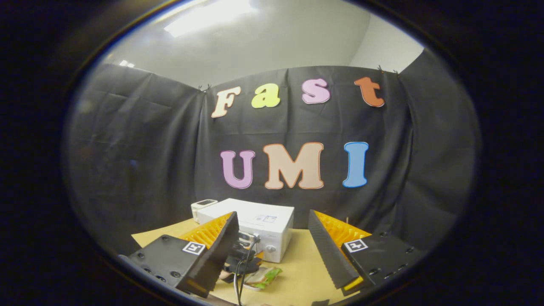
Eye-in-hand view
At what distance from the camera does point <222, 70> appear? (Unit: metres)
1.07
Out of point <209, 82> and point <297, 221>, which is closer in?
point <297, 221>
Is distance camera to point <250, 121> smaller than 0.4 meters? Yes or no?
No
Estimate the camera's range to point <315, 78>. (Unit: metres)
0.82
How far into the scene is point <181, 162>, counting from the camera? (Unit: metres)
0.94
If you stretched a string from point <181, 162> straight to point <315, 78>, how long would it be? (Unit: metres)
1.28
